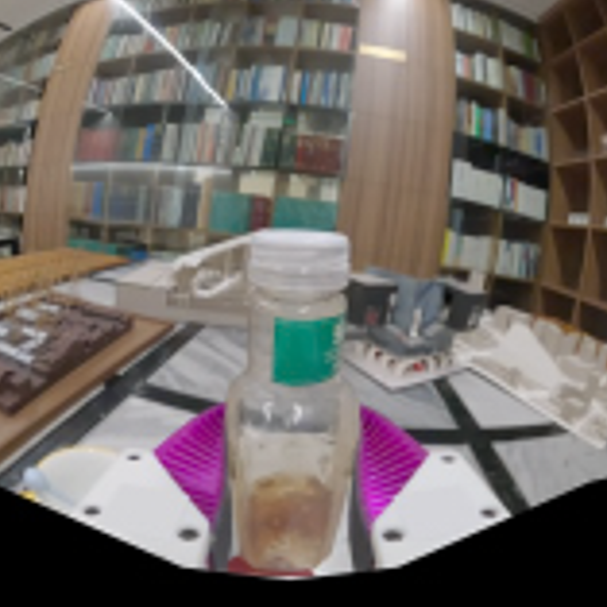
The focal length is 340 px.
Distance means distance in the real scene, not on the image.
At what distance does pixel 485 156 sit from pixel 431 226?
0.915 metres

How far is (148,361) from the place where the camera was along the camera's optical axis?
0.606m

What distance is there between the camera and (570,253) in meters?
2.115

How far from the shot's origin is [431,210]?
7.142 feet

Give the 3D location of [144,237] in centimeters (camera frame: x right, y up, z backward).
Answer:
(-123.0, 49.4, -239.0)

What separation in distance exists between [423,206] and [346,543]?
2243 mm

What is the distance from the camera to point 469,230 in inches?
95.48

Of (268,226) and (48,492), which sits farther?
(268,226)

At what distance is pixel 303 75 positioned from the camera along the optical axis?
2033 mm

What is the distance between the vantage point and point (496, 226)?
2.254 meters

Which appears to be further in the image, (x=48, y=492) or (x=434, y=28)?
(x=434, y=28)

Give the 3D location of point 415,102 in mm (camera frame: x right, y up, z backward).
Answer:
(818, 1404, -1998)

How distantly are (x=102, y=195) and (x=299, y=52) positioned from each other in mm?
1944

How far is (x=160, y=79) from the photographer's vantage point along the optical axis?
2057mm

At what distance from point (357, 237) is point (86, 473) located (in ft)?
7.247

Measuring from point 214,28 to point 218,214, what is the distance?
1566 millimetres

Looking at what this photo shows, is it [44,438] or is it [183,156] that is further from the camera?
[183,156]

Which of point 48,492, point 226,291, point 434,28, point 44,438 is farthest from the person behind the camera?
point 434,28

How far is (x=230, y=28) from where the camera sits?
193.3cm

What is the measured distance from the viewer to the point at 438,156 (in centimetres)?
208.0

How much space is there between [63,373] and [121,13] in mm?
3370

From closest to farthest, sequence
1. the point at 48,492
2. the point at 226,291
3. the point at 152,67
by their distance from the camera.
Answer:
1. the point at 48,492
2. the point at 226,291
3. the point at 152,67

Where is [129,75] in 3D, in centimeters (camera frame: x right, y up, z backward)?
(-145.1, 187.5, -205.3)
